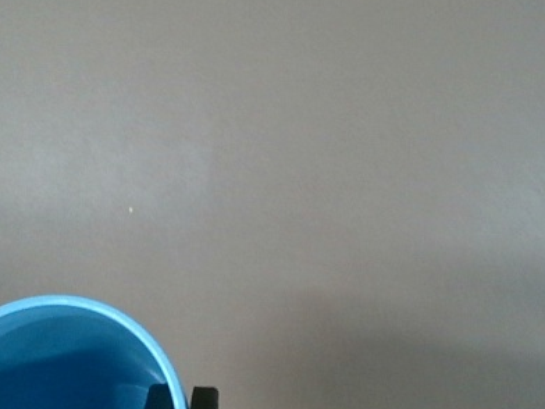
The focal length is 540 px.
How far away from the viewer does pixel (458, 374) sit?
38.7 cm.
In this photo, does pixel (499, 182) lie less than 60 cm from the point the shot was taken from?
Yes.
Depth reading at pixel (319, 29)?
39.9 cm.
